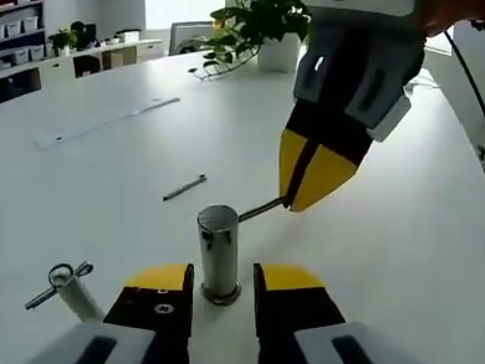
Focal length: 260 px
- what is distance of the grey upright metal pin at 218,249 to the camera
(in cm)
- The grey upright metal pin at 218,249 sits about 12.0 cm away.
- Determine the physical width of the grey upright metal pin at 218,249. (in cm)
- I'd estimate 1.9 cm.
